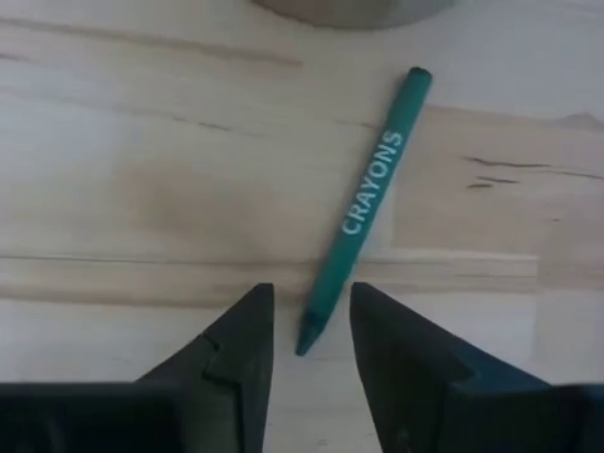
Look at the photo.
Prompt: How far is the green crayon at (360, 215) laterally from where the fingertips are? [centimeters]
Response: 1.5 cm right

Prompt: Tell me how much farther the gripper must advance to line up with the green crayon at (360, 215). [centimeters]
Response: 1.9 cm

